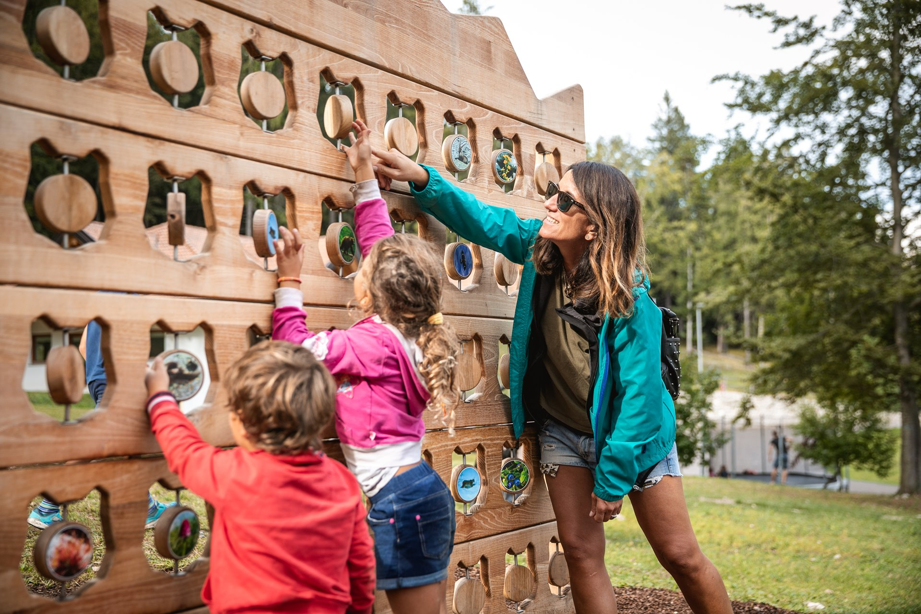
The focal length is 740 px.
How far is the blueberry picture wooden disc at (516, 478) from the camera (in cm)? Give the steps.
Opposite edges: (514, 458), (514, 494)
Real size ~ 16.0 cm
Size in pixels = 494 - 458 = 36 px
Distance = focal length * real size / size in pixels = 740 * 16.0 / 36 = 328.9 cm
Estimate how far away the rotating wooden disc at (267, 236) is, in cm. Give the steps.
Opposite edges: (266, 209), (266, 257)
Real size ~ 15.7 cm
Size in pixels = 257 - 209 = 48 px
Distance = focal length * real size / size in pixels = 740 * 15.7 / 48 = 242.0 cm
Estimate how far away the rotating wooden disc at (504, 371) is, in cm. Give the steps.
Opposite edges: (504, 353), (504, 388)
Real size ~ 16.6 cm
Size in pixels = 388 - 353 = 35 px
Distance = focal length * real size / size in pixels = 740 * 16.6 / 35 = 351.0 cm
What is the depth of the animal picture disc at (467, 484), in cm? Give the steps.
Opposite edges: (466, 464), (466, 503)
Real size ~ 16.6 cm
Size in pixels = 503 - 464 = 39 px
Distance = focal length * real size / size in pixels = 740 * 16.6 / 39 = 315.0 cm
